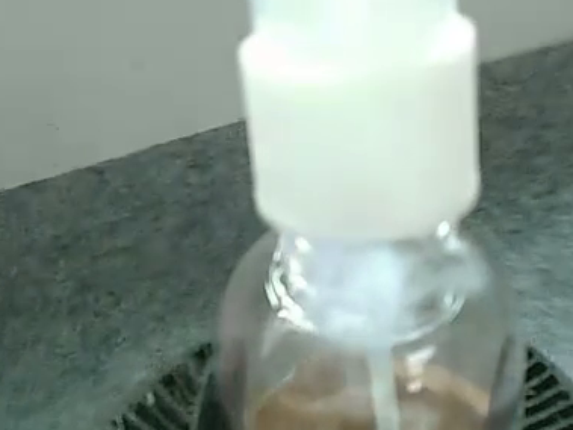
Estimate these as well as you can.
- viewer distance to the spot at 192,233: 0.273 meters
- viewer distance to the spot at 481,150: 0.294 meters
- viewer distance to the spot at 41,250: 0.274 meters
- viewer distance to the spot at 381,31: 0.075 meters
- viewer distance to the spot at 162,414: 0.101 meters
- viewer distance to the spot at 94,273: 0.262 meters
